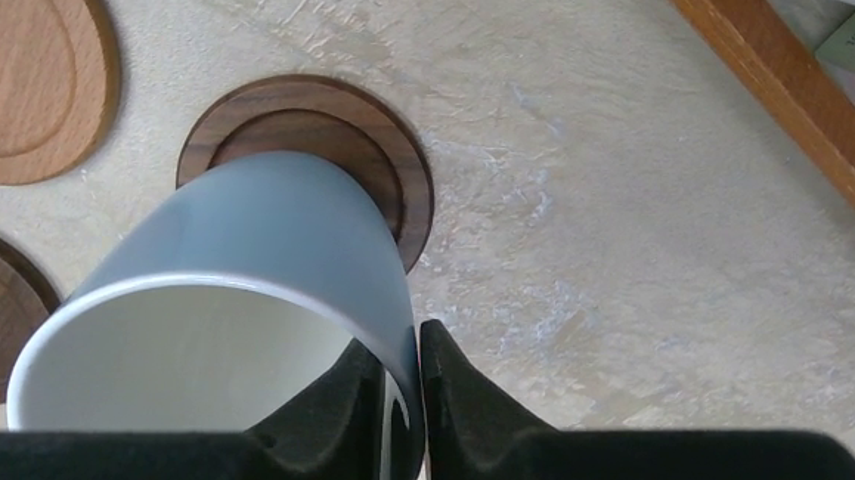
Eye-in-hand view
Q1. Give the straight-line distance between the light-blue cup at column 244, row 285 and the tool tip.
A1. around 59 millimeters

